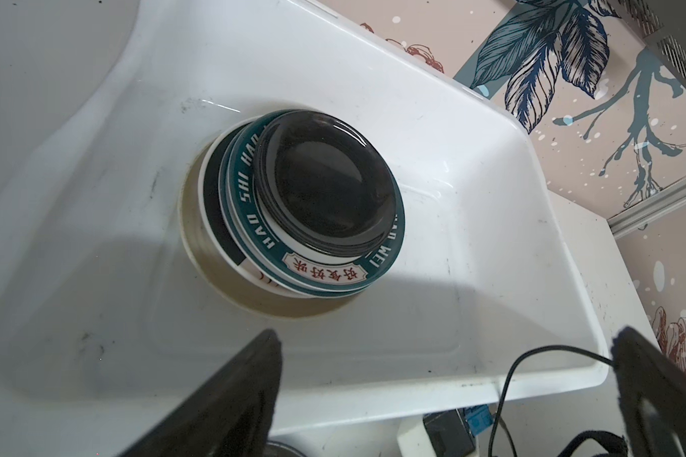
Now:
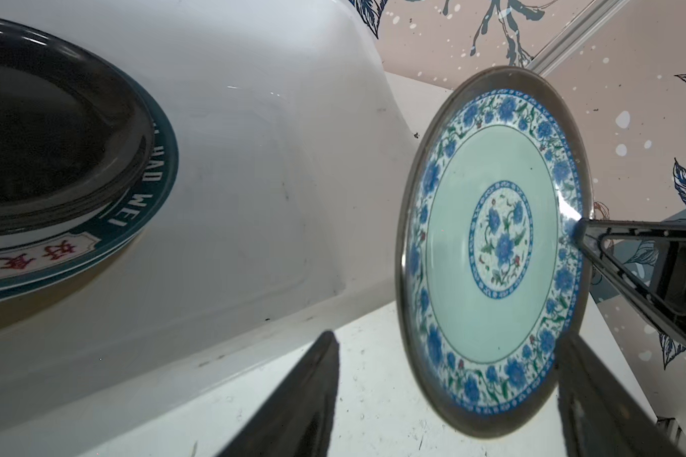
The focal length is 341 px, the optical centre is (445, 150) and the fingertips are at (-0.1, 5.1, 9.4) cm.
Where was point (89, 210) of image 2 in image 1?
[363, 252]
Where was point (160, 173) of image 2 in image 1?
[394, 234]
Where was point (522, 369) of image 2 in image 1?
out of view
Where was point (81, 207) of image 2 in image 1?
[360, 250]
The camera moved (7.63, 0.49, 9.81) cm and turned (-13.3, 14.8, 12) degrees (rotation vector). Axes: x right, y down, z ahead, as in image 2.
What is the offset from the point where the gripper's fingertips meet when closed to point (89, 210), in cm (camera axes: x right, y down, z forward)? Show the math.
Match in image 1: (363, 252)
Lens distortion: small
With the camera's turn undone = (363, 252) rotated by (13.3, -14.8, -12) degrees = (285, 200)
Disparity in x = 285 − 89 = 196 px
Pixels from centre = 285 − 445 = -160 px
Depth = (focal length × move right − pixels from centre × move ahead) ÷ disparity = (341 × 7.63 − (-160) × 9.81) ÷ 196 = (2601.83 − (-1569.6)) ÷ 196 = 4171.43 ÷ 196 = 21.3 cm
Right of the camera ≈ -22.4 cm
Down from the camera ≈ 3.5 cm
From the fingertips = (right, down, depth) − fingertips = (-22.4, 3.5, 21.3) − (-0.1, 5.1, 9.4) = (-22.3, -1.6, 11.9) cm
Is that point where the fingertips would close? no
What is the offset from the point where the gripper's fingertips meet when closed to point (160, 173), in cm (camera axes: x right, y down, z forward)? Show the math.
Match in image 1: (394, 234)
Lens distortion: small
With the camera's turn undone = (394, 234) rotated by (13.3, -14.8, -12) degrees = (313, 175)
Disparity in x = 313 − 160 = 153 px
Pixels from centre = 313 − 445 = -132 px
Depth = (focal length × move right − pixels from centre × move ahead) ÷ disparity = (341 × 7.63 − (-132) × 9.81) ÷ 153 = (2601.83 − (-1294.92)) ÷ 153 = 3896.75 ÷ 153 = 25.5 cm
Right of the camera = (x − centre x) × depth ÷ focal length = (160 − 445) × 25.5 ÷ 341 = -21.3 cm
Down from the camera = (y − centre y) × depth ÷ focal length = (173 − 150) × 25.5 ÷ 341 = 1.7 cm
From the fingertips = (right, down, depth) − fingertips = (-21.3, 1.7, 25.5) − (-0.1, 5.1, 9.4) = (-21.2, -3.4, 16.1) cm
Is that point where the fingertips would close? no
